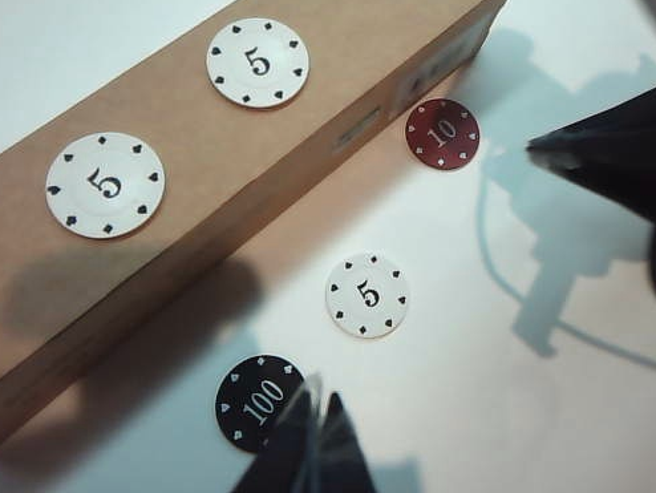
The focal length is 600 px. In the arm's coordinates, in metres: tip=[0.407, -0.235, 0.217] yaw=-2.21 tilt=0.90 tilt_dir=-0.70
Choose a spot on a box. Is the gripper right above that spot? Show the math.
Box: pixel (392, 4)
Where the gripper would land: (315, 423)
Error right in the picture ≈ 0.022 m
Error up in the picture ≈ 0.161 m
Picture right, in the arm's axes = (cos(yaw), sin(yaw)) = (cos(-2.21), sin(-2.21)) = (-0.597, -0.803)
Picture up, in the arm's axes = (-sin(yaw), cos(yaw)) = (0.803, -0.597)
Move = error right * picture right + error up * picture up = 0.022 * (-0.597, -0.803) + 0.161 * (0.803, -0.597) = (0.116, -0.114) m
New position = tip + move = (0.407, -0.235) + (0.116, -0.114) = (0.523, -0.349) m
Length of the move = sqrt(0.116^2 + (-0.114)^2) = 0.163 m
Lined up (within 0.02 m)? 0.163 >= 0.02, so no
